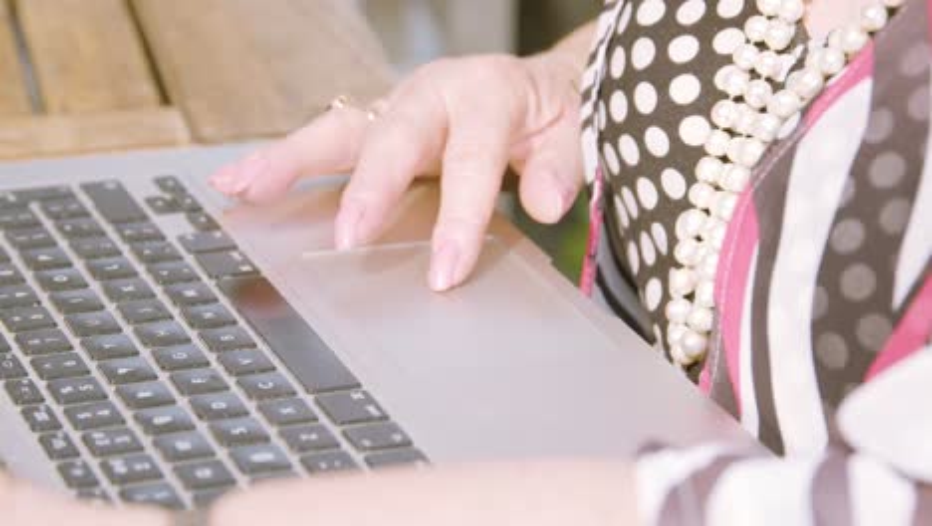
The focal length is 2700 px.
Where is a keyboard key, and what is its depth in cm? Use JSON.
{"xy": [287, 335], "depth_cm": 105.7}
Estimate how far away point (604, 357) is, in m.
1.050
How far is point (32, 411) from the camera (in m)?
0.997
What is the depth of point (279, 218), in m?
1.193
